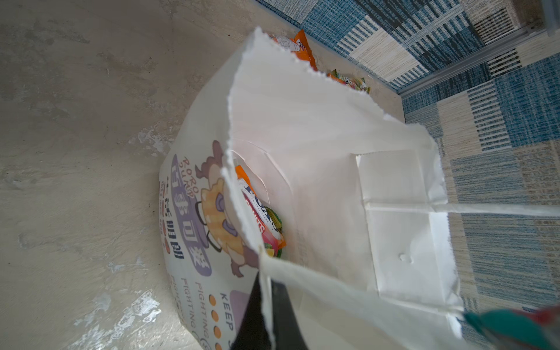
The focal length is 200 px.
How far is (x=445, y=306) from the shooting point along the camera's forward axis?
0.144 metres

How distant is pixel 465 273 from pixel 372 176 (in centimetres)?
77.4

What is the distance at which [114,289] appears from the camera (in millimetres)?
240

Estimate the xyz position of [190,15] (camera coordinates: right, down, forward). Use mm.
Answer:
(-146, -269, 366)

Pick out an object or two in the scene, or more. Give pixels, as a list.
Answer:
- paper bag (302, 136)

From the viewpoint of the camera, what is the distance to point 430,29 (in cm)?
57.8

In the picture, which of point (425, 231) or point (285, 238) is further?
point (285, 238)

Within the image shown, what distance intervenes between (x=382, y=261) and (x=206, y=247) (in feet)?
0.495

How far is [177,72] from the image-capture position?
0.333 m

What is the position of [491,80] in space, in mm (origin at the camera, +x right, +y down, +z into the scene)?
(715, -264, 626)

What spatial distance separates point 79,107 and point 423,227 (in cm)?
39.9

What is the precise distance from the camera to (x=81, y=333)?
0.718 feet

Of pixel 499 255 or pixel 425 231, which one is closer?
pixel 425 231

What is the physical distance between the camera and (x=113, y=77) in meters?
0.281

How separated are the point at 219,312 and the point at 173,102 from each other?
29.7cm

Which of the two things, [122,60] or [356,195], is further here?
[122,60]

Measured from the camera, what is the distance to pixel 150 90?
304 millimetres

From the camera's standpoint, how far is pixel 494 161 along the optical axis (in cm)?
60.0
